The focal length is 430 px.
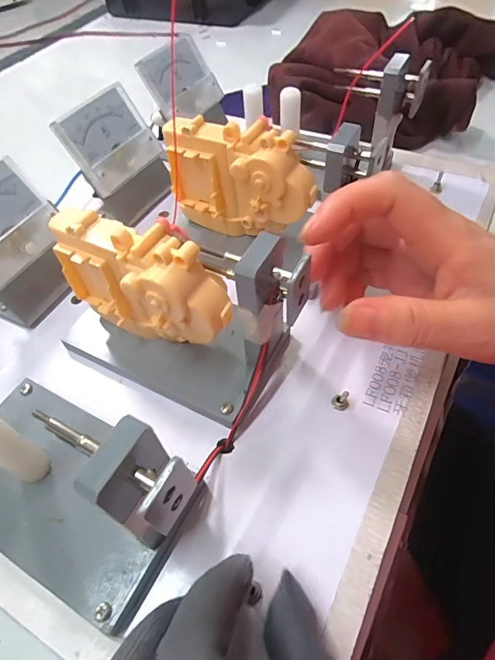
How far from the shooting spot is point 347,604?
172 millimetres

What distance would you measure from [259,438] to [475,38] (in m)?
0.594

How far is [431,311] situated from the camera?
18.1cm

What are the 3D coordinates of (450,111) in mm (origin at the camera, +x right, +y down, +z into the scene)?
(218, -235, 459)

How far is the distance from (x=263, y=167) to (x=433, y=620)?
48.6 cm

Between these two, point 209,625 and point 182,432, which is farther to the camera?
point 182,432

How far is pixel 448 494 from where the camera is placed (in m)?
0.563

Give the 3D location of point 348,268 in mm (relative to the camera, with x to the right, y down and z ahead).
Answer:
(54, -33, 227)

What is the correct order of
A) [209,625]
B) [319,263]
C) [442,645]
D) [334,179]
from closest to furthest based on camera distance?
[209,625], [319,263], [334,179], [442,645]

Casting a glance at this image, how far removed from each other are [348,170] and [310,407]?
0.448 feet

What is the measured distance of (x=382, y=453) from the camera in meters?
0.207

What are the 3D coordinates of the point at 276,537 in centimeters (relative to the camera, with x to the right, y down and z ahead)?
(1.3, 9.2, 18.8)

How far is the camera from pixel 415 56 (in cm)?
53.3

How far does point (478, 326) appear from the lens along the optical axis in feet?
0.601

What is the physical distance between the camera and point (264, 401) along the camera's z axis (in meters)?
0.228

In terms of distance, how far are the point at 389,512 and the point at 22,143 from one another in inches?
25.69

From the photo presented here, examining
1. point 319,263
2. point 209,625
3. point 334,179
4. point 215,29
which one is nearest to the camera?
point 209,625

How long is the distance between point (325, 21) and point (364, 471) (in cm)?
58.0

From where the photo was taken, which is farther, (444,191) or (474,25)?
(474,25)

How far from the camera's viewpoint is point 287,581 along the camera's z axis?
0.168 metres

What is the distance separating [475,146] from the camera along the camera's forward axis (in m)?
0.484

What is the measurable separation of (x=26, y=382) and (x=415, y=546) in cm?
51.5

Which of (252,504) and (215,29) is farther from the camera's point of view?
(215,29)
